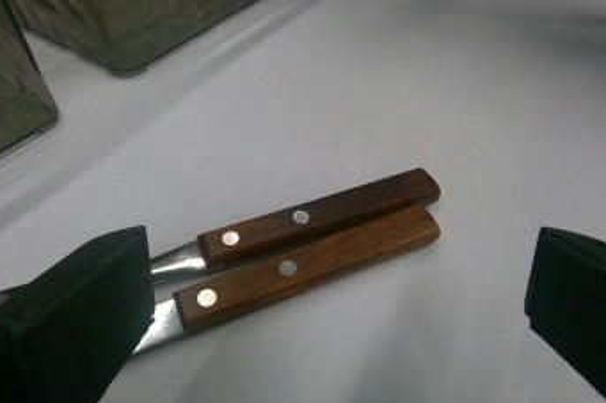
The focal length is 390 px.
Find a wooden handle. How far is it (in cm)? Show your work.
Pixel: (287, 274)
Endpoints: (180, 313), (434, 220)
Apparent span = sqrt((434 - 180)**2 + (313 - 220)**2) = 270 px
Real span ~ 9.8 cm
Distance = focal length * real span / apparent span = 390 * 9.8 / 270 = 14.2 cm
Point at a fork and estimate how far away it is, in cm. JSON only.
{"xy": [237, 244], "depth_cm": 13.4}
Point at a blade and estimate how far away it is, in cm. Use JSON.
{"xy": [166, 329], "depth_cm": 11.9}
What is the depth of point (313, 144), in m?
0.184
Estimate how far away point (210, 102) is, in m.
0.195
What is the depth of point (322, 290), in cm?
13.9
